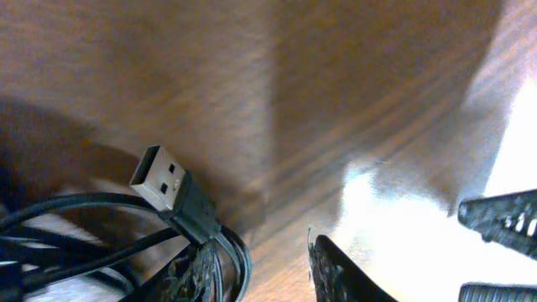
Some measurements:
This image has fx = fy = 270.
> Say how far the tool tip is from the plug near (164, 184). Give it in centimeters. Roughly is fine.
Roughly 4 cm.
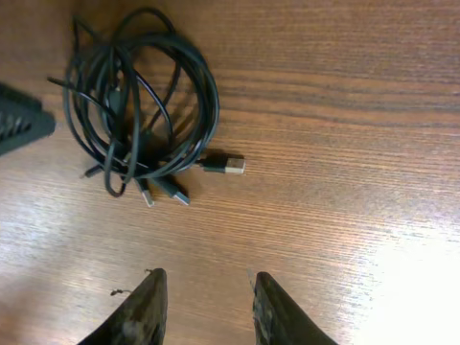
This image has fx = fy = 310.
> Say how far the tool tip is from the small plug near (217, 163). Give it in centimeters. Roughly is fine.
Roughly 14 cm.
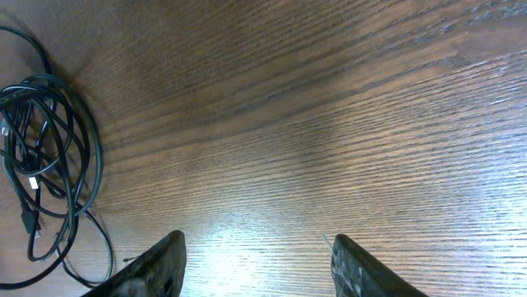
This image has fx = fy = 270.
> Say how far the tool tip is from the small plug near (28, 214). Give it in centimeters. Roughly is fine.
Roughly 32 cm.
